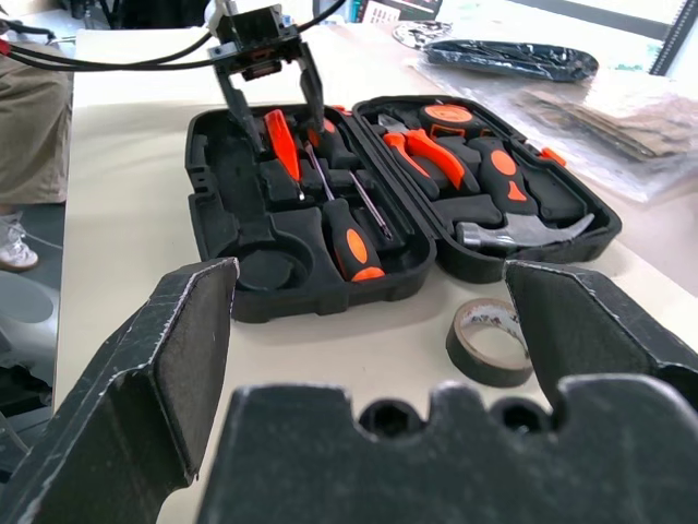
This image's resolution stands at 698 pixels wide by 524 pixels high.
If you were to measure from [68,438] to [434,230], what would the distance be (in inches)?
9.95

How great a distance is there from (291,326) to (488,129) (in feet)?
0.94

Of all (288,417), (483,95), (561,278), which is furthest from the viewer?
(483,95)

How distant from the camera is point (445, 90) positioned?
1.832 ft

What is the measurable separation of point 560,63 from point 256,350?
0.56 m

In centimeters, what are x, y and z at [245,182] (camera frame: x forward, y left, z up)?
(34.3, 7.9, 6.0)

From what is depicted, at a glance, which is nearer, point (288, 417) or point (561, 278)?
point (288, 417)

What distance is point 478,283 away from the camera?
0.927 ft

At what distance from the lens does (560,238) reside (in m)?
0.29

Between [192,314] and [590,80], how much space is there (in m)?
0.66

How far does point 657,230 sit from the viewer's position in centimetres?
35.9

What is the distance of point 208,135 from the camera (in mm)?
387

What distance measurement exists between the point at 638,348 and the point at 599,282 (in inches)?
0.61

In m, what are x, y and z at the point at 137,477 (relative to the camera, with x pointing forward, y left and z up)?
(0.061, 0.029, -0.031)

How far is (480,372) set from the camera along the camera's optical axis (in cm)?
22.8

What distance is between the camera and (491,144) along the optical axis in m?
0.39

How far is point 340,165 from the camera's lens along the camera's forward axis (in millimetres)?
350

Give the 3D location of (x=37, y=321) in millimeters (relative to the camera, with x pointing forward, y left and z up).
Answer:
(411, 295, -60)

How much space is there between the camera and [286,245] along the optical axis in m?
0.27

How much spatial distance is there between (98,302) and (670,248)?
0.41 meters

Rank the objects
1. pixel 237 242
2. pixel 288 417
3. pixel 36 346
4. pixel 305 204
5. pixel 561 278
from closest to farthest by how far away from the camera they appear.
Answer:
1. pixel 288 417
2. pixel 561 278
3. pixel 237 242
4. pixel 305 204
5. pixel 36 346

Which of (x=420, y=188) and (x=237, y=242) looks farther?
(x=420, y=188)

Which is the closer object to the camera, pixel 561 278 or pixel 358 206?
pixel 561 278
